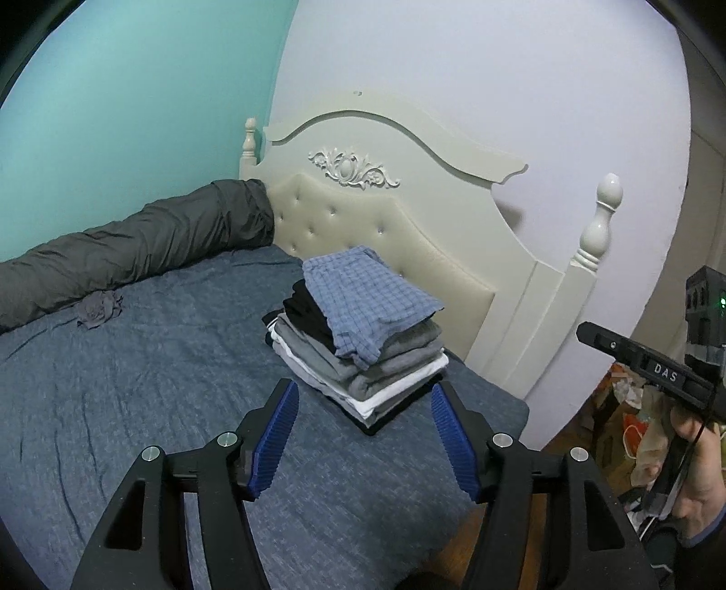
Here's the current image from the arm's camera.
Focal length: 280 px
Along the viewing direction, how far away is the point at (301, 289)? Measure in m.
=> 0.54 m
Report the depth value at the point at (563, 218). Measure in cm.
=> 52 cm
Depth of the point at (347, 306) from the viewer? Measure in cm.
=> 45 cm
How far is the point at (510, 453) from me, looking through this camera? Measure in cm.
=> 7 cm
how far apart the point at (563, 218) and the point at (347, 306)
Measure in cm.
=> 54 cm
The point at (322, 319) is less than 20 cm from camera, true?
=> No
